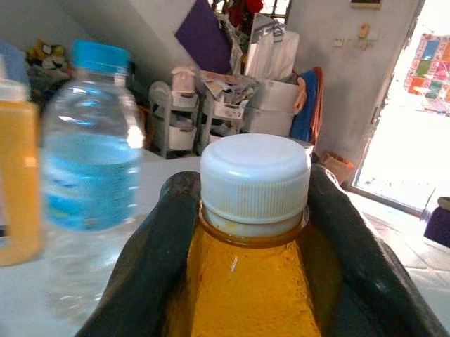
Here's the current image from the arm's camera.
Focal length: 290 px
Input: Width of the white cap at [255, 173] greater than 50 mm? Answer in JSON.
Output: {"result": false}
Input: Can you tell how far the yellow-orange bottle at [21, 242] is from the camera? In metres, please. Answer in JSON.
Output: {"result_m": 0.272}
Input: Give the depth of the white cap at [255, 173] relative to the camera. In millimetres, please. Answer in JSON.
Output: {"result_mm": 59}
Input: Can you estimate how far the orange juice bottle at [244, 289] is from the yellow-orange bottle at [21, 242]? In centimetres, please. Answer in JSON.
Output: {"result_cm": 28.8}
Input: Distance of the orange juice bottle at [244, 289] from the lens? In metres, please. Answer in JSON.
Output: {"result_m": 0.068}
